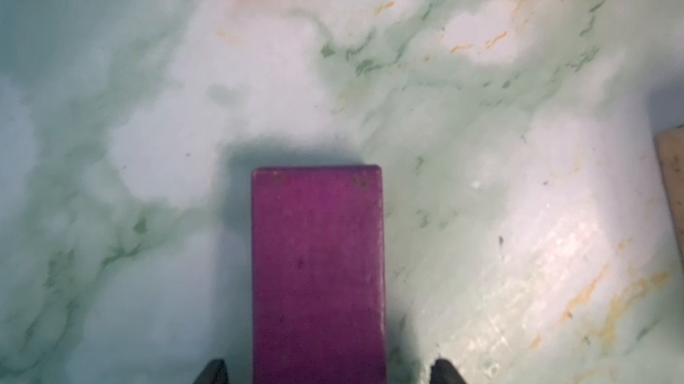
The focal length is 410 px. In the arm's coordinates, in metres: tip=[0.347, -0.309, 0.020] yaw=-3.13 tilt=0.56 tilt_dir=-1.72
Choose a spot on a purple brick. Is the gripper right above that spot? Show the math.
Purple brick: at (320, 348)
Spot straight below the gripper: (321, 381)
Gap right in the picture ≈ -0.001 m
Gap up in the picture ≈ 0.009 m
Picture right, in the arm's axes = (cos(yaw), sin(yaw)) = (cos(-3.13), sin(-3.13)) = (-1.000, -0.012)
Picture up, in the arm's axes = (-sin(yaw), cos(yaw)) = (0.012, -1.000)
Move = gap right · picture right + gap up · picture up = -0.001 · (-1.000, -0.012) + 0.009 · (0.012, -1.000) = (0.001, -0.009) m
Target = tip + move = (0.347, -0.309) + (0.001, -0.009) = (0.348, -0.318) m
Length of the move = √(0.001² + (-0.009)²) = 0.009 m
Lined up (within 0.02 m)? 0.009 < 0.02, so yes
